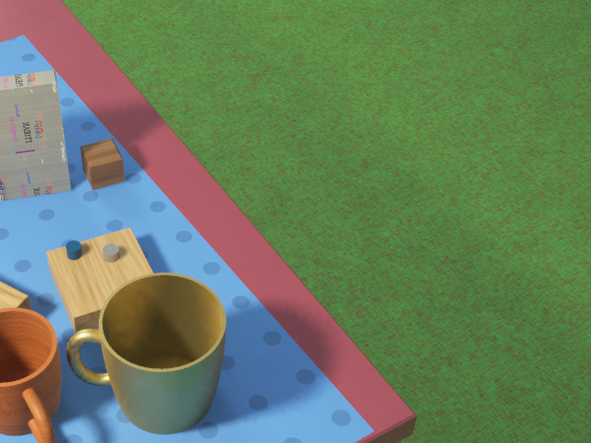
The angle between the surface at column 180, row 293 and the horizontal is 88 deg.
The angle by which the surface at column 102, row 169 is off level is 89 deg.
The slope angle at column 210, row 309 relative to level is 88 deg.
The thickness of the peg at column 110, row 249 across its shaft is 0.6 inches.
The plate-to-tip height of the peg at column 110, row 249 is 0.4 inches.
